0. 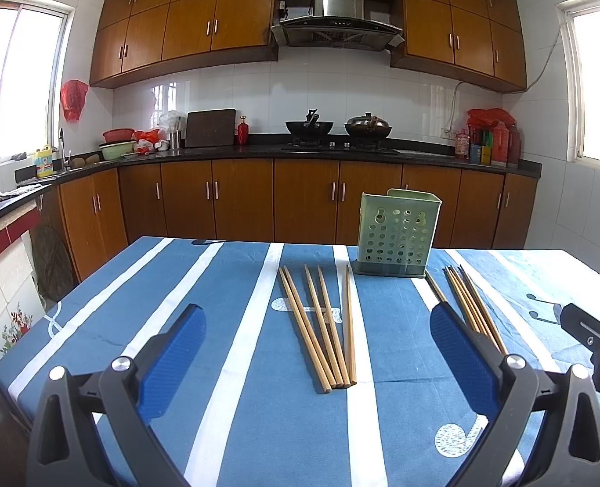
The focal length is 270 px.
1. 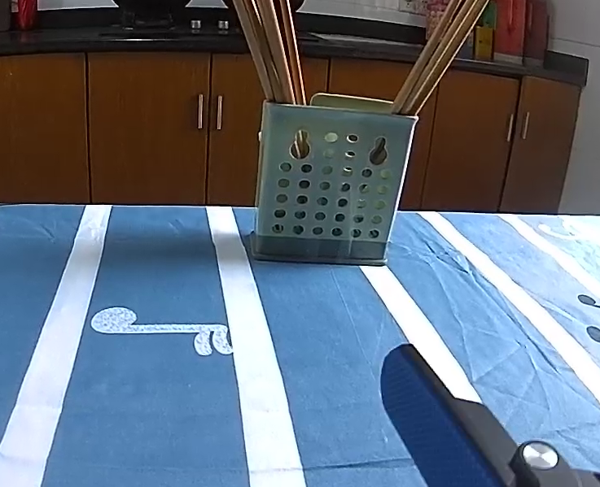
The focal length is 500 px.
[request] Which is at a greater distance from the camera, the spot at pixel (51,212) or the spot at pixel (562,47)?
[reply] The spot at pixel (562,47) is the farther one.
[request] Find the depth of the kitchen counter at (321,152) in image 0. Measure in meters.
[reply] Maybe 1.44 m.
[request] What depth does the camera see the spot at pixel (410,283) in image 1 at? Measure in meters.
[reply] 0.44 m.
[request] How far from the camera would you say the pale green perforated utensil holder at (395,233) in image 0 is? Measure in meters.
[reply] 0.41 m, roughly.
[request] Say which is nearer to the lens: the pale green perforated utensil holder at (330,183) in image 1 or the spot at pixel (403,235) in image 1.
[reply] That's the pale green perforated utensil holder at (330,183) in image 1.
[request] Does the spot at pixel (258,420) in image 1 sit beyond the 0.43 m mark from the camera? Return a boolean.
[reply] false
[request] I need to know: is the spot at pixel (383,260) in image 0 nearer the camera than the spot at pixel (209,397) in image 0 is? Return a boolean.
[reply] false
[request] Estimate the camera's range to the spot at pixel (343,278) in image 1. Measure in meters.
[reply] 0.43 m, roughly.
